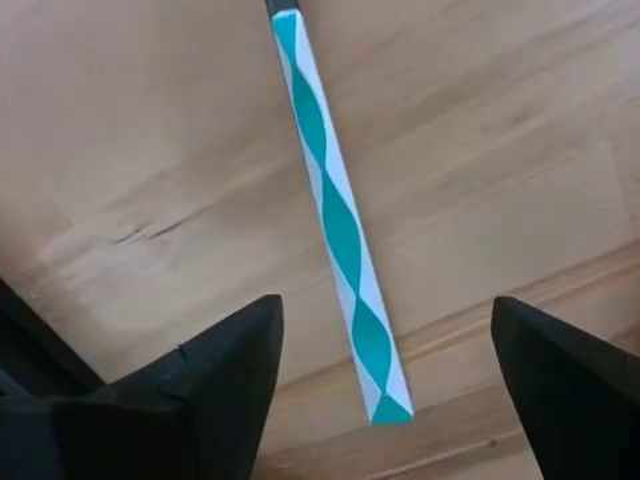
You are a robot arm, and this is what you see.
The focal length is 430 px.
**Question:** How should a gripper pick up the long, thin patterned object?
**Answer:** Close the fingers gently across its narrow width and lift it straight up.

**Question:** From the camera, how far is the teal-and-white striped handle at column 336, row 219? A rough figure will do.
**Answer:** 4 in

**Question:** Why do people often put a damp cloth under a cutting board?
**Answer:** It keeps the board from sliding around while they chop.

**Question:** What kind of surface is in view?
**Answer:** A light wooden surface

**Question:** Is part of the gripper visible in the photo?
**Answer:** Yes, its dark fingers are.

